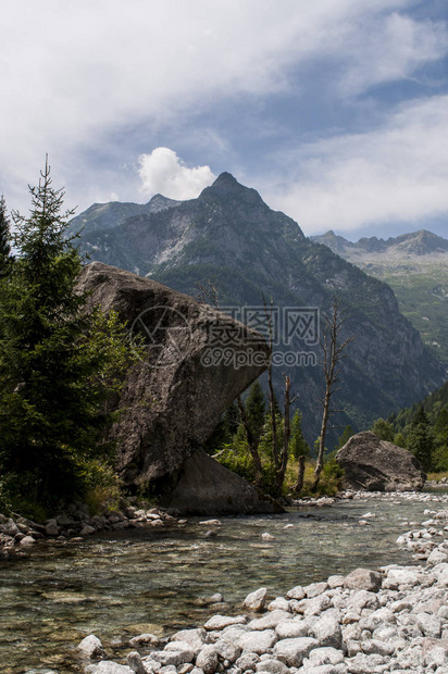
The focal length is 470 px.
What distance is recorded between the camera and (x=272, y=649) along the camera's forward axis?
448 centimetres

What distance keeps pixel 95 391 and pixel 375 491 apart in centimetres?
2866

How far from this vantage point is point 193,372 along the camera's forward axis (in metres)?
16.3

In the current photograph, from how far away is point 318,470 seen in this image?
1098 inches

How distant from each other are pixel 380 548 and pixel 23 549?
7555 millimetres

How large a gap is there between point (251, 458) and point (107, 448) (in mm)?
10768

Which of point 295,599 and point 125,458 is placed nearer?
point 295,599

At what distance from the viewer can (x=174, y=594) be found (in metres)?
6.62

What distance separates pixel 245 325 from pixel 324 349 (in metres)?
11.3

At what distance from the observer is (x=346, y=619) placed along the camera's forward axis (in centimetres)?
529

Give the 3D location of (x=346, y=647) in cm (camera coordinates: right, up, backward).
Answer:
(120, -304, -460)

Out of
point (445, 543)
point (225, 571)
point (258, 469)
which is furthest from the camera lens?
point (258, 469)

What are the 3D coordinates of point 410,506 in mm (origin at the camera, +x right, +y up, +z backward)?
(8800, -7979, -22125)

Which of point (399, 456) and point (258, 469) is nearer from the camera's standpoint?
point (258, 469)

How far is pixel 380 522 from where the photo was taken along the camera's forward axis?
15.5m

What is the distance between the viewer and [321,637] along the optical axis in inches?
183

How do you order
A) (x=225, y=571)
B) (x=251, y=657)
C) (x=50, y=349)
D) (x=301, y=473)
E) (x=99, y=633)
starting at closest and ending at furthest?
(x=251, y=657)
(x=99, y=633)
(x=225, y=571)
(x=50, y=349)
(x=301, y=473)

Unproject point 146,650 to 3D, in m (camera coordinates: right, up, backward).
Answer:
(-0.78, -3.13, -4.68)

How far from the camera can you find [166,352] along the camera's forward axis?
16859 mm

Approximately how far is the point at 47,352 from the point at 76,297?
193 cm

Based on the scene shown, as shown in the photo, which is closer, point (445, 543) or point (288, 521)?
point (445, 543)

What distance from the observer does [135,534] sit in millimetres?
11727

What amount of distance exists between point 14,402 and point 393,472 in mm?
33023
